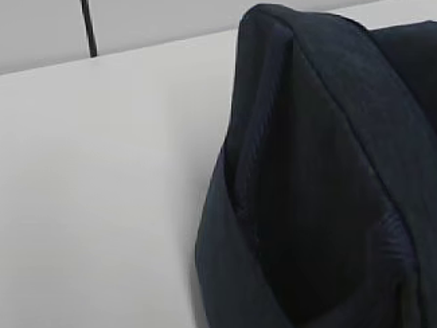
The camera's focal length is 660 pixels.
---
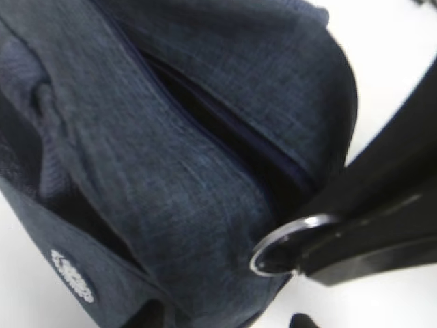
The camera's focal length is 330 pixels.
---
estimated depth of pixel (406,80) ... 34.8 centimetres.
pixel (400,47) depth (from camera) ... 37.6 centimetres.
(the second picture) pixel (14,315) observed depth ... 23.7 centimetres.
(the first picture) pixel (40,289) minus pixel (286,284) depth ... 13.1 centimetres.
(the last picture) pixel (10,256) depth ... 26.1 centimetres.
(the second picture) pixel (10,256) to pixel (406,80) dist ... 39.5 centimetres.
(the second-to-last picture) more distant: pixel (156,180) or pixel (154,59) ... Pixel (154,59).
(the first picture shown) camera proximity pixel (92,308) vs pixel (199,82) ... Pixel (92,308).
